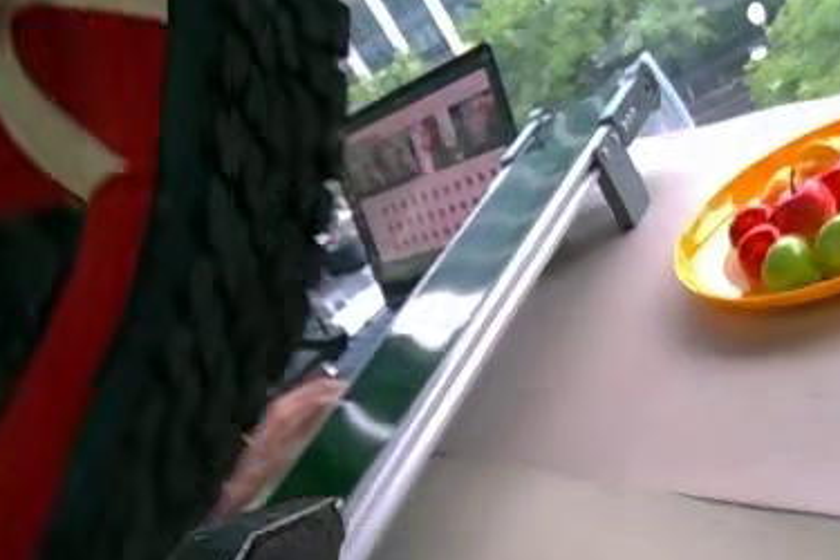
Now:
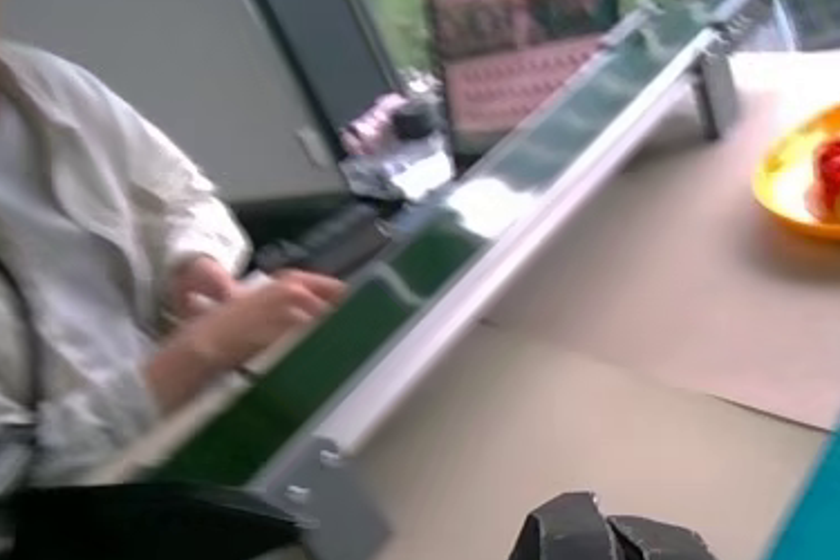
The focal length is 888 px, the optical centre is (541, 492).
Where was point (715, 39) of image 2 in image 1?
[609, 134]
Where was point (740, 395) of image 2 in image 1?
[704, 487]
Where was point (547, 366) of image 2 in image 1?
[508, 490]
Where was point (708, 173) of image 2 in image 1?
[629, 263]
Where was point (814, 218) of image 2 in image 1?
[740, 291]
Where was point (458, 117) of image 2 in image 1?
[381, 249]
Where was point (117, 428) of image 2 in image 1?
out of view
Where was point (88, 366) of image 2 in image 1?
out of view
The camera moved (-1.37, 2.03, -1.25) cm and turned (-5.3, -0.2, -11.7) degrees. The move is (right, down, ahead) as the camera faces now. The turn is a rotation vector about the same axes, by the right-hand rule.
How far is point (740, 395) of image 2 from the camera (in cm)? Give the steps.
In image 1: (704, 487)
Lens distortion: small
With the camera's turn undone = (704, 487) rotated by (5.3, 0.2, 11.7) degrees = (714, 439)
Disparity in y = 439 − 395 = 44 px
Pixels from centre = 439 − 492 = -53 px
Depth = (focal length × move down − pixels from centre × move ahead) / disparity = (888 × 2.03 − (-53) × (-1.25)) / 44 = (1802.64 − 66.25) / 44 = 1736.39 / 44 = 39.5 cm
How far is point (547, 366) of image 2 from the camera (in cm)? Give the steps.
In image 1: (508, 490)
Lens distortion: small
With the camera's turn undone = (508, 490) rotated by (5.3, 0.2, 11.7) degrees = (520, 402)
Disparity in y = 402 − 366 = 36 px
Pixels from centre = 402 − 492 = -90 px
Depth = (focal length × move down − pixels from centre × move ahead) / disparity = (888 × 2.03 − (-90) × (-1.25)) / 36 = (1802.64 − 112.5) / 36 = 1690.14 / 36 = 46.9 cm
